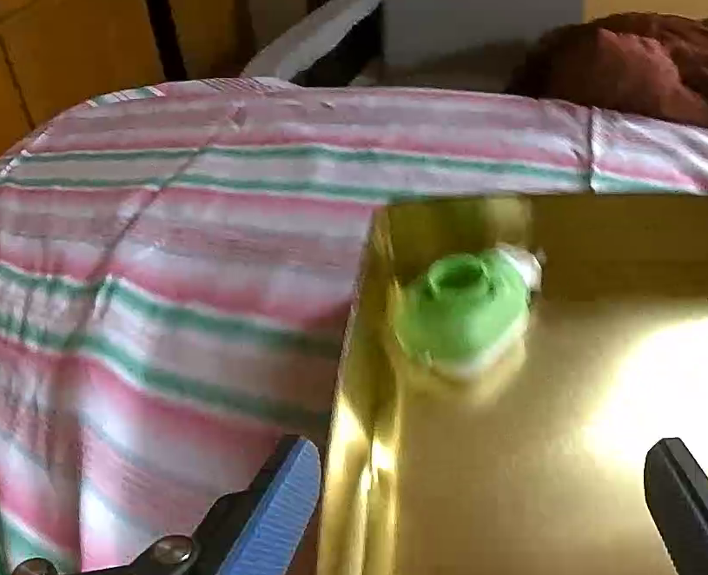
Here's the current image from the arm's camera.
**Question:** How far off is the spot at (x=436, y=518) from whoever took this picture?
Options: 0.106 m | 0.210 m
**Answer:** 0.210 m

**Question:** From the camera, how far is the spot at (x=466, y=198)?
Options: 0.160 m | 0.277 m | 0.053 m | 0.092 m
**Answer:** 0.277 m

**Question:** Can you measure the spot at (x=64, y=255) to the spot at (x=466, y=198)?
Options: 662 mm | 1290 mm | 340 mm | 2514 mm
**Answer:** 340 mm

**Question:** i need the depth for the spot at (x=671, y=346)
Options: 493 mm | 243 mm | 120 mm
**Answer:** 243 mm

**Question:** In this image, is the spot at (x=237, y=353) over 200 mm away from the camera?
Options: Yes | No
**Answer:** Yes

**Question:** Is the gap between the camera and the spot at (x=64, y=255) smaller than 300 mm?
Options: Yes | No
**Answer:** No

